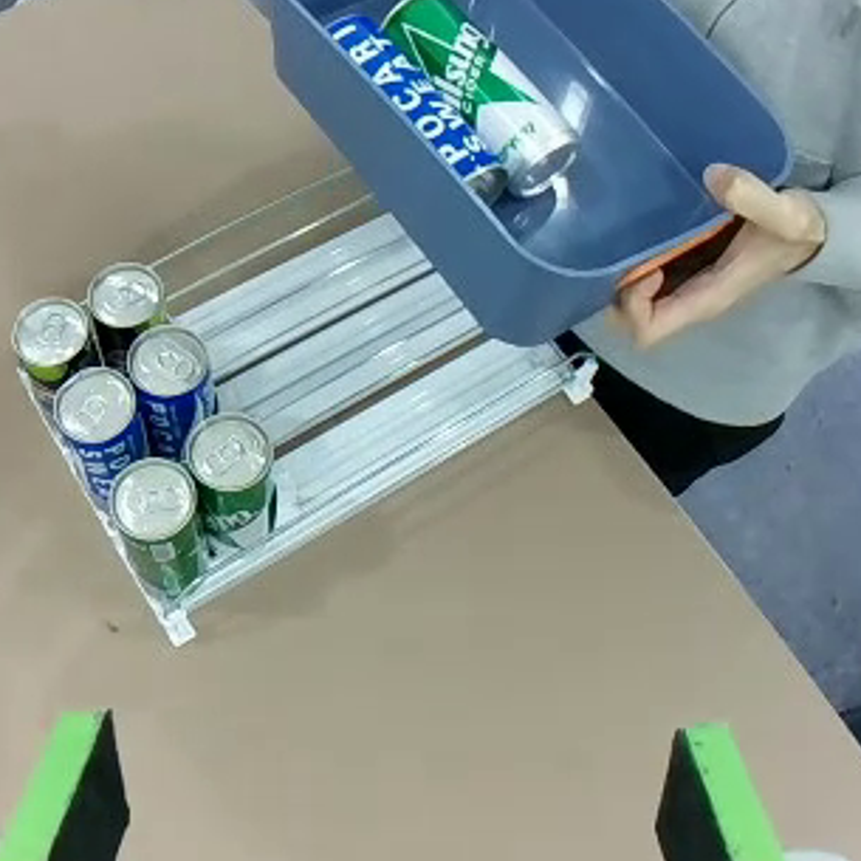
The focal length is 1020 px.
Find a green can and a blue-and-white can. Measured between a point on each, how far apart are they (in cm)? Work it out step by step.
Green can: at (156, 518), depth ≈ 58.6 cm
Blue-and-white can: at (167, 362), depth ≈ 62.6 cm
Gap across the image ≈ 9.5 cm
Depth gap = 62.6 - 58.6 = 4.0 cm
Total distance = sqrt(gap across the image^2 + depth gap^2) = sqrt(9.5^2 + 4.0^2) = 10.3 cm
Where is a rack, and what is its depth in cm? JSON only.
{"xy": [337, 337], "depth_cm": 79.9}
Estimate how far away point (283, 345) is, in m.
0.79
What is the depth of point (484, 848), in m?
0.66
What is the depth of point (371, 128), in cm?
53.5
